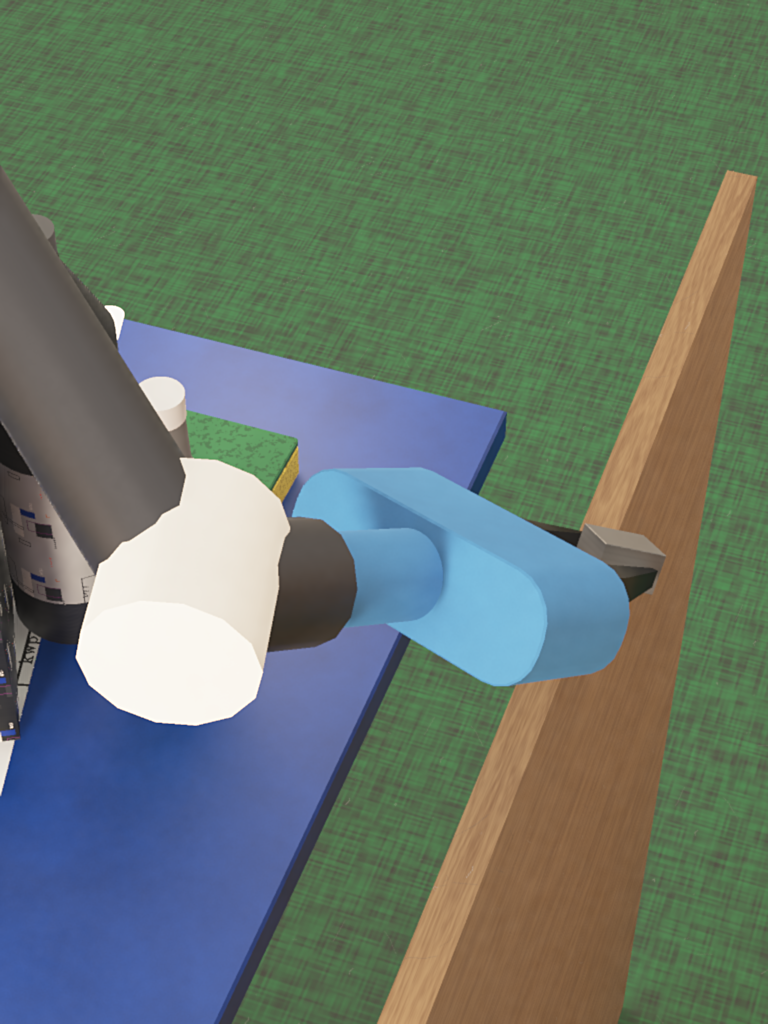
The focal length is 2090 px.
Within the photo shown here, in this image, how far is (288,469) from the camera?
1.481 m

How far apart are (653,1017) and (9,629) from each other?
96.8cm

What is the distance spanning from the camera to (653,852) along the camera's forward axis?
2195 mm

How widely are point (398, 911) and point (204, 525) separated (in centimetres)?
142.0

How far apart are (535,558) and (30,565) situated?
21.18 inches

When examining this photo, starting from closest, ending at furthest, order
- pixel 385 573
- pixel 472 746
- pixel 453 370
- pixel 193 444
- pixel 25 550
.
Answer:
1. pixel 385 573
2. pixel 25 550
3. pixel 193 444
4. pixel 472 746
5. pixel 453 370

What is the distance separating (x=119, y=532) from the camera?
2.577ft

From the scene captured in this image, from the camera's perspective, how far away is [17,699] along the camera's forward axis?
1.348 metres

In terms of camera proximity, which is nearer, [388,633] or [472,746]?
[388,633]

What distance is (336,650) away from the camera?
1.390 m

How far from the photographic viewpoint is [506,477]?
2595 millimetres

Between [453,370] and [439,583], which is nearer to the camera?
[439,583]

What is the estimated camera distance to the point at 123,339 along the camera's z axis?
161.5 cm

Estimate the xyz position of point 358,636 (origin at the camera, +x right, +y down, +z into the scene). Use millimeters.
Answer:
(-17, 83, 1399)

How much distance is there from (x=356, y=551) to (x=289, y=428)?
693 mm

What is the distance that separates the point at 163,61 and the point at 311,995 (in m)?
1.691

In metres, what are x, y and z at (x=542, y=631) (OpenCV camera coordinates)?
(0.066, 0.050, 0.866)

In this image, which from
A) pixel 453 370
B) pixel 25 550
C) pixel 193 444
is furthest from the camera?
pixel 453 370

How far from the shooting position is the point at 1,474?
4.263 feet

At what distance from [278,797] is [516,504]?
1292mm

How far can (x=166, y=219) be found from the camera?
2.963 meters

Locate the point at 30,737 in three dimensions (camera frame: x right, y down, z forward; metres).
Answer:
(-0.226, 0.144, 1.336)

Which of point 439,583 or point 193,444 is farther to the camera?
point 193,444
